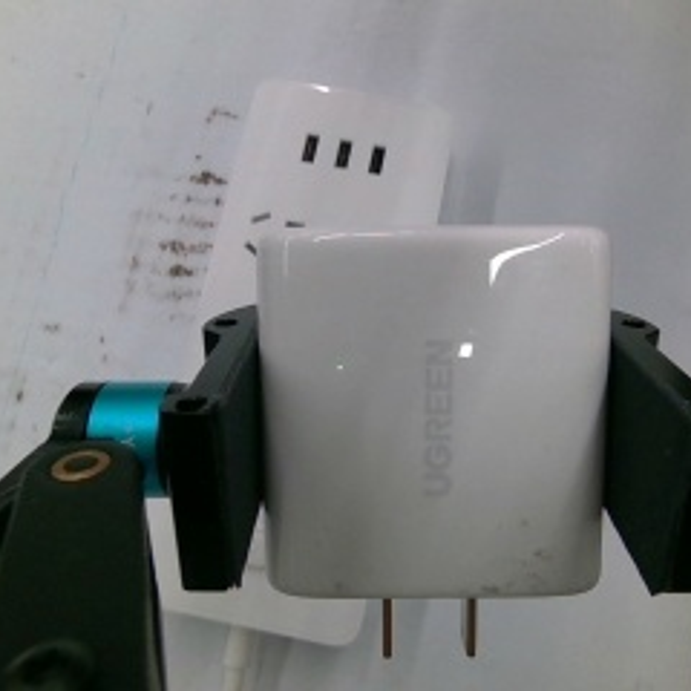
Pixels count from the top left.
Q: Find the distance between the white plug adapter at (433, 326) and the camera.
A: That's 86 millimeters.
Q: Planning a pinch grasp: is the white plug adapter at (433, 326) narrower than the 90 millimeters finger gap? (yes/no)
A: yes
